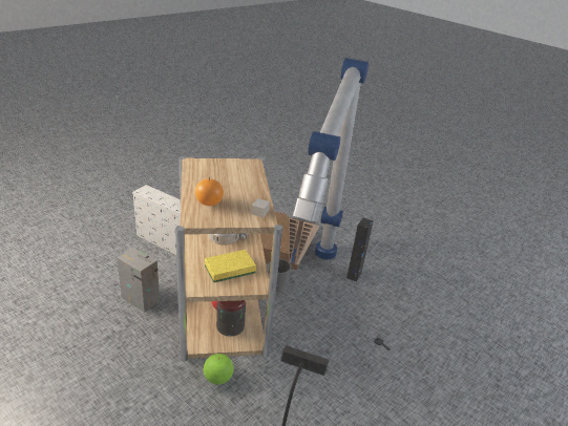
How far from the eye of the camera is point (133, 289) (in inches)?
54.47

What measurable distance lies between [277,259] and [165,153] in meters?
1.268

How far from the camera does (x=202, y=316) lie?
1.393 m

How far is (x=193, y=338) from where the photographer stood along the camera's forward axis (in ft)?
4.338

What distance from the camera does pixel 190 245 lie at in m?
1.339

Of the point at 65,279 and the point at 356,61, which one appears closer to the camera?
the point at 356,61

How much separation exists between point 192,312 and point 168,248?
0.314m

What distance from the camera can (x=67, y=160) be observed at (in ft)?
6.908

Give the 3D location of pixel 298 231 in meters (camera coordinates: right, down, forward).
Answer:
(0.033, 0.042, 1.138)

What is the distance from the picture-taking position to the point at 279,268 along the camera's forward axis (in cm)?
154.4

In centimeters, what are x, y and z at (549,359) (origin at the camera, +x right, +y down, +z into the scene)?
(74.6, 41.2, 139.7)

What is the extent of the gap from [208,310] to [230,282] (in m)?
0.233

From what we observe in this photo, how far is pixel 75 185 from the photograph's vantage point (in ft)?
6.375

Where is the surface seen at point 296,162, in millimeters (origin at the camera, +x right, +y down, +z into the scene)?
(57, -232, 2280)

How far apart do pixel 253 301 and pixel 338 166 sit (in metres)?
0.474

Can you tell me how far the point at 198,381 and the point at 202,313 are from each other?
0.728 feet

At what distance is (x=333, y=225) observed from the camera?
5.312ft

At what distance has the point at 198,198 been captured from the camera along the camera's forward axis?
1.118 m

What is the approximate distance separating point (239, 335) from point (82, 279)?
1.732 ft
